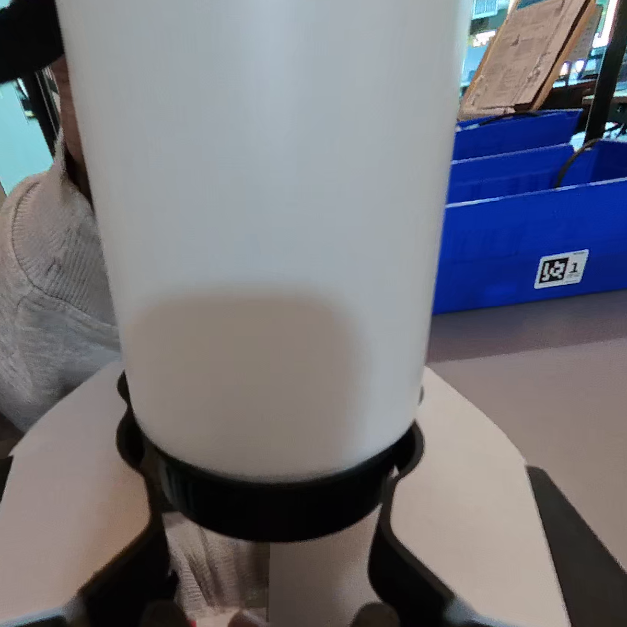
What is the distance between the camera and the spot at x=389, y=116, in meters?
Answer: 0.068 meters
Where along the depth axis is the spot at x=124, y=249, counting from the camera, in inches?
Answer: 2.9 inches
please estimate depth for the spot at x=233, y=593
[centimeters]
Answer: 17.9 centimeters
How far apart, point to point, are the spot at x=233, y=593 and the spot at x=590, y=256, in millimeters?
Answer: 403 millimeters
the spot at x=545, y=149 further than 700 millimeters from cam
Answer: Nope
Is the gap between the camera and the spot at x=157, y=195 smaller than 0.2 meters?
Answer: Yep
